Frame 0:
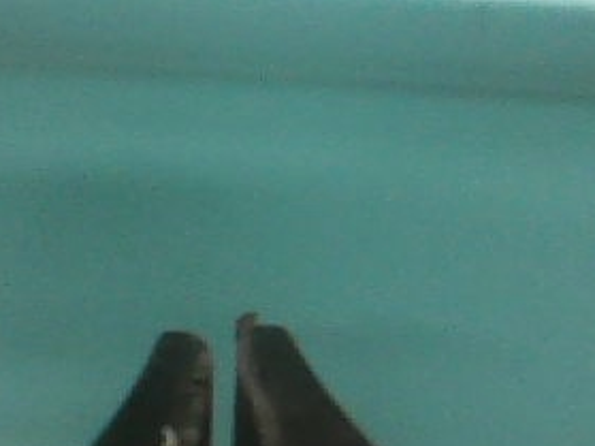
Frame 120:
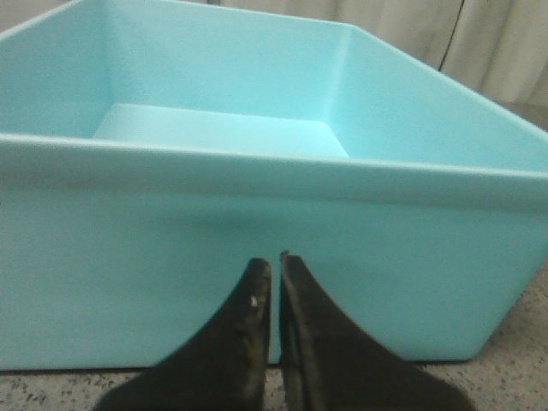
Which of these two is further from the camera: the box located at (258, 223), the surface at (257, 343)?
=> the box located at (258, 223)
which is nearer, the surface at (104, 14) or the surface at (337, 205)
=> the surface at (337, 205)
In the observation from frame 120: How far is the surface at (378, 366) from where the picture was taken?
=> 6.3cm
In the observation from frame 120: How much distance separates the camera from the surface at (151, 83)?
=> 39.8cm
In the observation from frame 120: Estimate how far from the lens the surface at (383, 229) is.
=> 15.0cm
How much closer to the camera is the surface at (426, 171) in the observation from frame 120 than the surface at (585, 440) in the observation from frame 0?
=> 5.4cm
